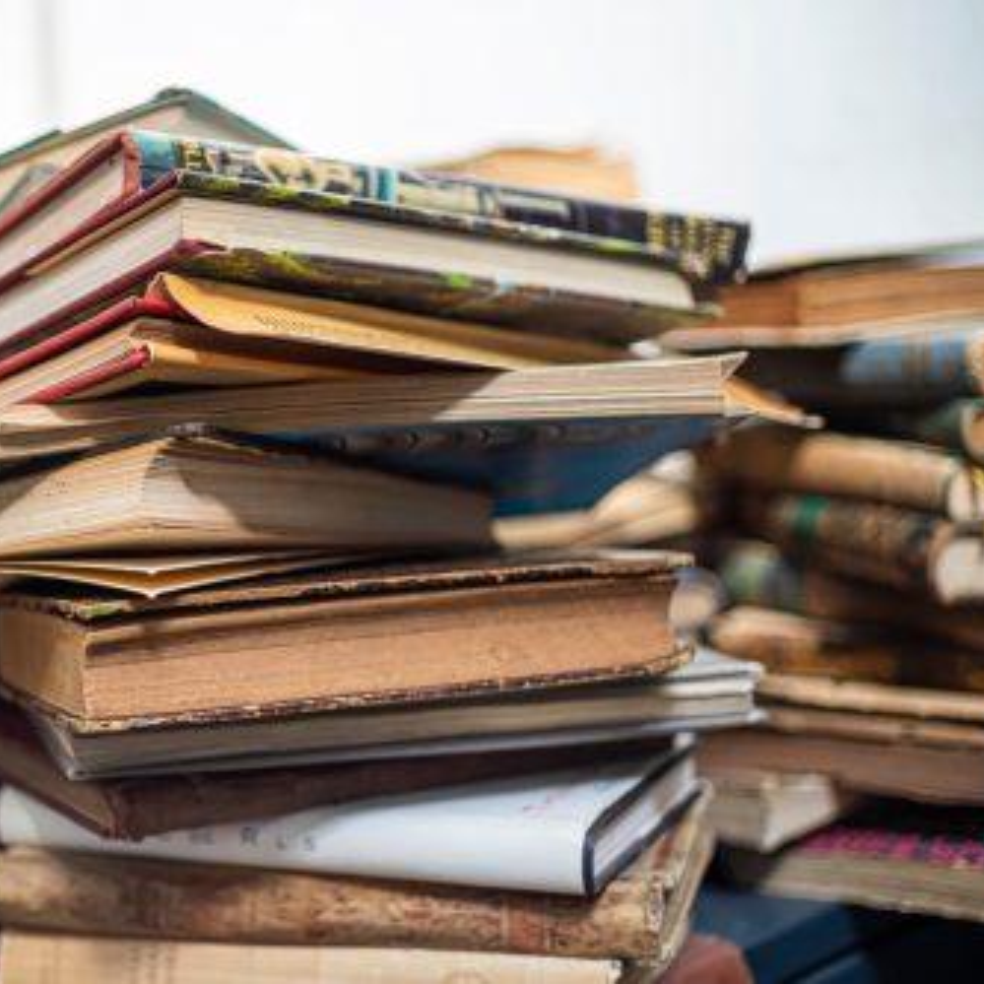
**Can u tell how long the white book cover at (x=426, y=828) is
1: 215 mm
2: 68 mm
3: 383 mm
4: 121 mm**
1

